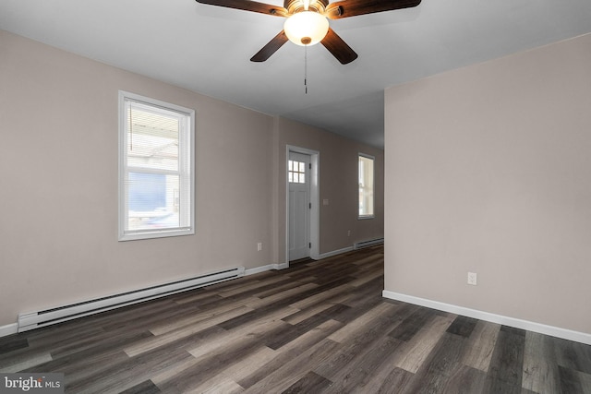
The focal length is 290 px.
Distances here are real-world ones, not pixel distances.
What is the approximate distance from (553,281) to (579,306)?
0.78ft

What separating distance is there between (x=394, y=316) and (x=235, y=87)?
3192 mm

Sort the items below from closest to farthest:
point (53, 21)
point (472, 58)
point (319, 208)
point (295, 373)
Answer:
point (295, 373) < point (53, 21) < point (472, 58) < point (319, 208)

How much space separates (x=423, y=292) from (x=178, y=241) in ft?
9.71

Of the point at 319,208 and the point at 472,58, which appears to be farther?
the point at 319,208

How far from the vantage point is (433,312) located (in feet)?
10.1

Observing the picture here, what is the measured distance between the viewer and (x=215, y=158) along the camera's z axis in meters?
4.05

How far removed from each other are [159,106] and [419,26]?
286 cm

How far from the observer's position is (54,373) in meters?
1.95

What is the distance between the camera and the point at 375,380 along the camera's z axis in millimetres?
1892

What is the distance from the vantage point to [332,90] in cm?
373

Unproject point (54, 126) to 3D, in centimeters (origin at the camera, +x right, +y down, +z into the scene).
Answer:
(-224, -65, 272)

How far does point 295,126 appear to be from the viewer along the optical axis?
520 centimetres

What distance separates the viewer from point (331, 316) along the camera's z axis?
2.93m

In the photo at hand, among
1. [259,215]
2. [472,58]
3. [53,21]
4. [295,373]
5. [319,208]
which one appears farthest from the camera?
[319,208]

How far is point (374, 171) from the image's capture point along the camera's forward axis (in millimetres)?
7594

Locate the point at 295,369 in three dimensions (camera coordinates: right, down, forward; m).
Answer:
(0.00, 1.18, 2.00)

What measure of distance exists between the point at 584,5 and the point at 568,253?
1.90 meters

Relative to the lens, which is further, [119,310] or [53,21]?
[119,310]

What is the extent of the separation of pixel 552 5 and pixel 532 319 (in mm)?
2545

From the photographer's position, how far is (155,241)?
344 cm

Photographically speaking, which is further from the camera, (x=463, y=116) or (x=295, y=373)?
(x=463, y=116)

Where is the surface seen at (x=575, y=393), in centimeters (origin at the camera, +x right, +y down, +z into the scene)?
(170, 119, 177)
